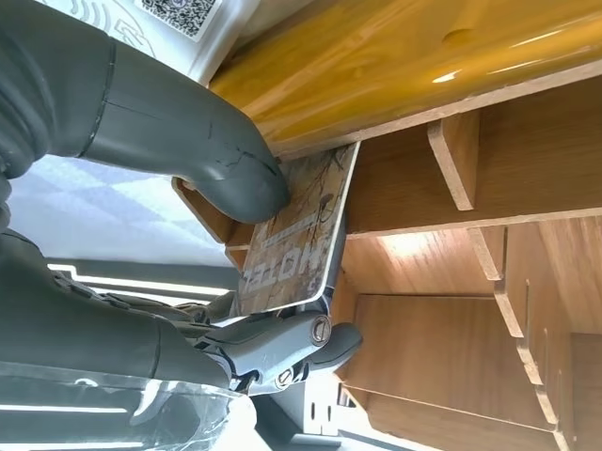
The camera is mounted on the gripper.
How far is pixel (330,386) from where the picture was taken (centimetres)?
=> 129.2 centimetres.
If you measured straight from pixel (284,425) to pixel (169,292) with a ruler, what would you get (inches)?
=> 123.7 inches.
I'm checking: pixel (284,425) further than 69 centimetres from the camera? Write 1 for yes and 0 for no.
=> 1
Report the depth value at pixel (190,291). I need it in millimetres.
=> 3890 millimetres.
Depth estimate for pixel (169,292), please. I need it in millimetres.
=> 4007 millimetres.
